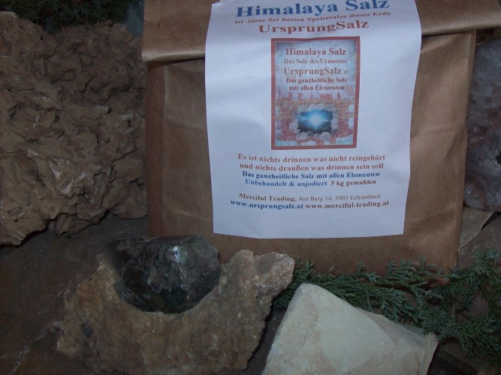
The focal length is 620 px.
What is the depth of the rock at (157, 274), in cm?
45.2
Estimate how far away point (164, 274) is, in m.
0.42
